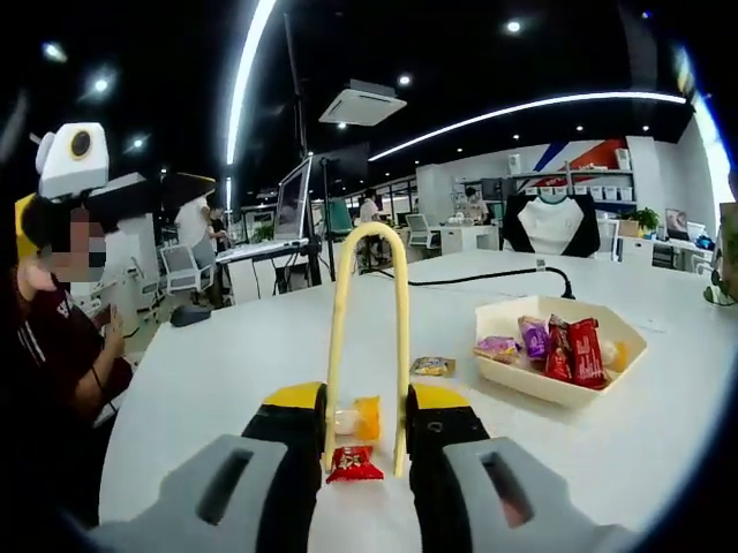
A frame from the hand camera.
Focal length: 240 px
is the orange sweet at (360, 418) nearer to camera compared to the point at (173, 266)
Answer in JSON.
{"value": true}
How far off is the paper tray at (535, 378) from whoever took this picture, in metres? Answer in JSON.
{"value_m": 0.131}
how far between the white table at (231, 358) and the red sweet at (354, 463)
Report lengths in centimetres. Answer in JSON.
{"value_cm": 23.1}
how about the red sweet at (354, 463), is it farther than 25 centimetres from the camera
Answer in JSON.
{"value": false}
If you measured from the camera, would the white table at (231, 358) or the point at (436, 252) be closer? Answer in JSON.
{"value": "white table at (231, 358)"}
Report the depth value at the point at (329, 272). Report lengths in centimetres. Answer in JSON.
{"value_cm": 206.2}
